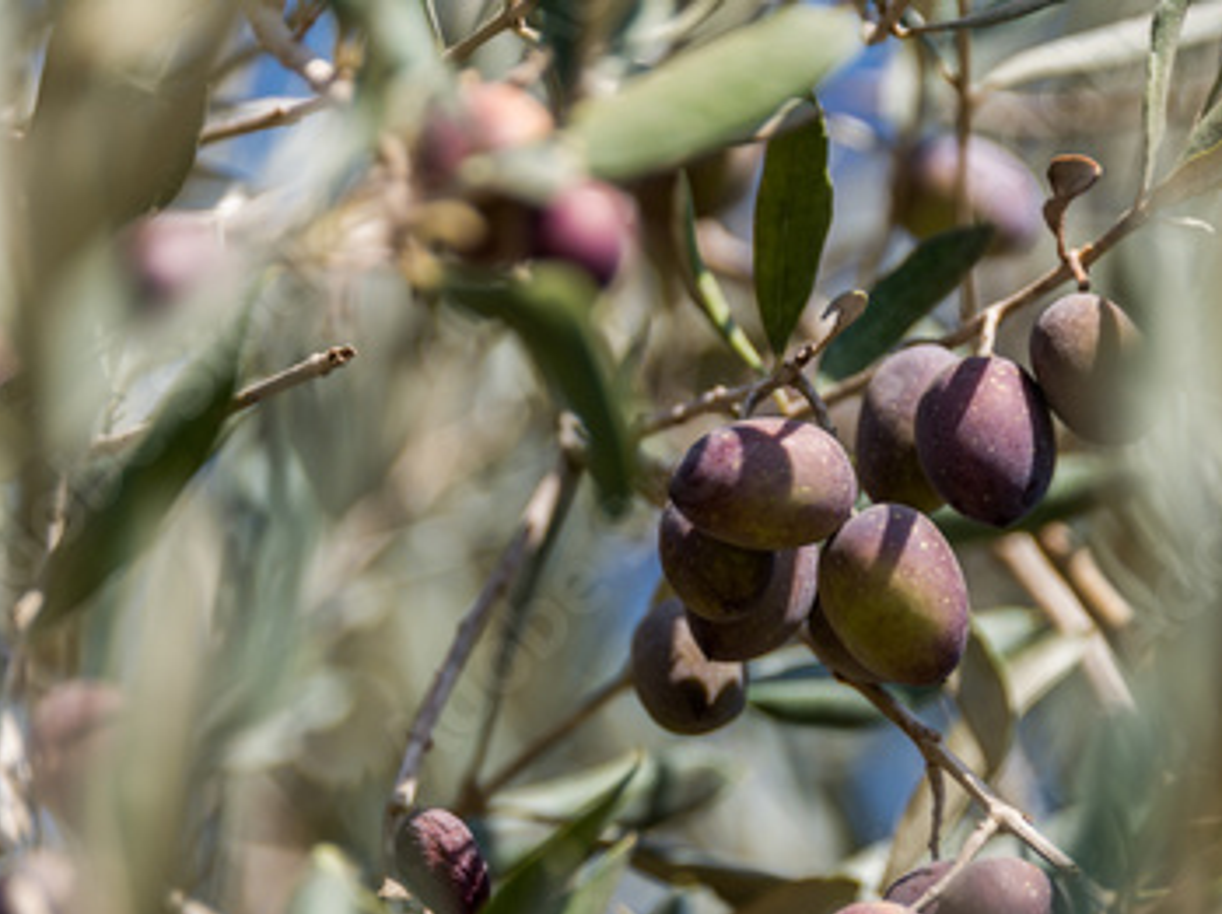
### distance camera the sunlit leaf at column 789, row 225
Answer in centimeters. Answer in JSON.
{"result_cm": 39.1}

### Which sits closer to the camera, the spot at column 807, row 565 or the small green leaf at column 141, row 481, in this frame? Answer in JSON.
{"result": "small green leaf at column 141, row 481"}

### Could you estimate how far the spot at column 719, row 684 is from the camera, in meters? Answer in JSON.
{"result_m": 0.401}

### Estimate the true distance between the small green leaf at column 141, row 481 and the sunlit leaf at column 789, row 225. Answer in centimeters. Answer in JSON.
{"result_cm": 10.6}

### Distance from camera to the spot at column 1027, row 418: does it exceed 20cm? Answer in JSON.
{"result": true}

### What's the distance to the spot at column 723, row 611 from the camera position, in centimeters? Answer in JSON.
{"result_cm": 37.1}

